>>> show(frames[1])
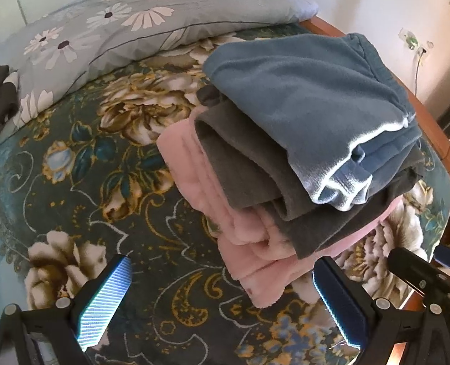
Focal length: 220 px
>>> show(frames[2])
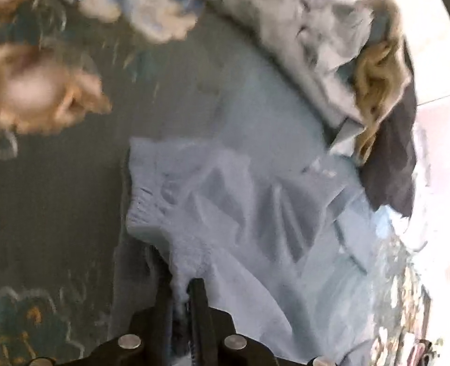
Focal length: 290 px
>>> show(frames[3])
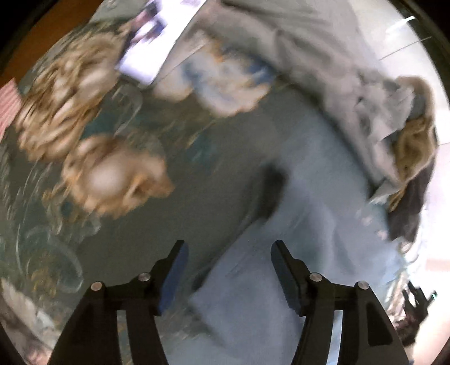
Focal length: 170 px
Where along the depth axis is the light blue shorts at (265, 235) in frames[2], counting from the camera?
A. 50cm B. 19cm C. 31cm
C. 31cm
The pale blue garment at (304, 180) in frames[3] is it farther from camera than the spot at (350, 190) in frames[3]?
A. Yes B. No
B. No
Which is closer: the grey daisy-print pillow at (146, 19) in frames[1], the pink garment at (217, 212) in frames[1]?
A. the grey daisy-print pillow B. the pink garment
B. the pink garment
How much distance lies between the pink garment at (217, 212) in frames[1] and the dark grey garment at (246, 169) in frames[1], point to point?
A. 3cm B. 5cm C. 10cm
B. 5cm
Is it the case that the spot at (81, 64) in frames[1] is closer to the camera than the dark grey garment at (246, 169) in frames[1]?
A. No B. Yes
A. No
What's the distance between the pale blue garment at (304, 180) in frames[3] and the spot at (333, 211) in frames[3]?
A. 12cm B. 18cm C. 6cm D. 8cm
D. 8cm
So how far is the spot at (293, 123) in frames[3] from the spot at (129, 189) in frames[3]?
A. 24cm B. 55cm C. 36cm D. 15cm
A. 24cm
